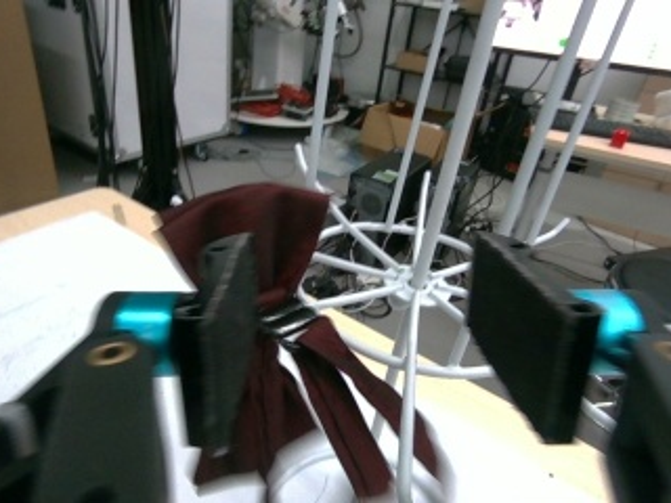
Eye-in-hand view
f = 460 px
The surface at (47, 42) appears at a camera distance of 1.985 m.
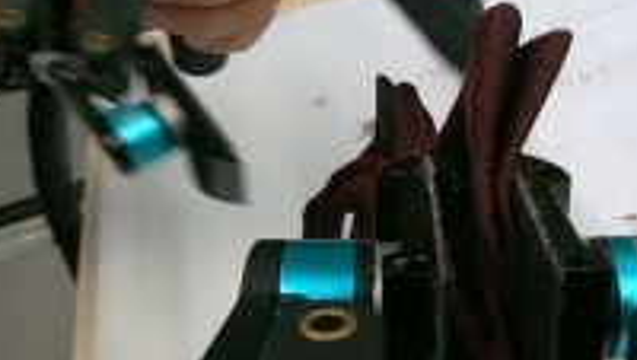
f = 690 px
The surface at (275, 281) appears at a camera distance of 0.085 m.
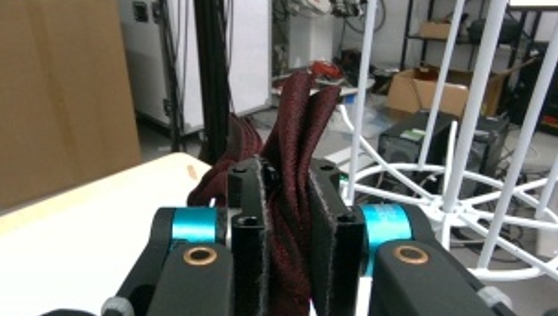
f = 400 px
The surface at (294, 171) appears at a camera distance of 0.108 m.
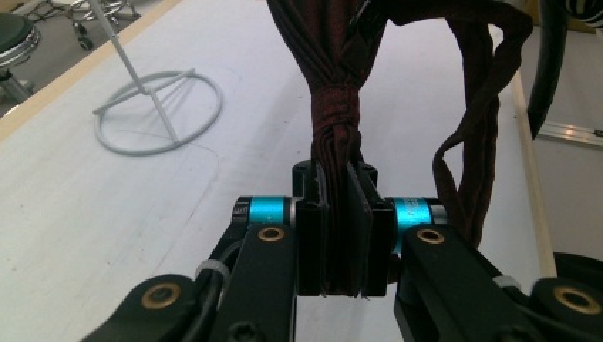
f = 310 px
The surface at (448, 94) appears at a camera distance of 0.339 m.
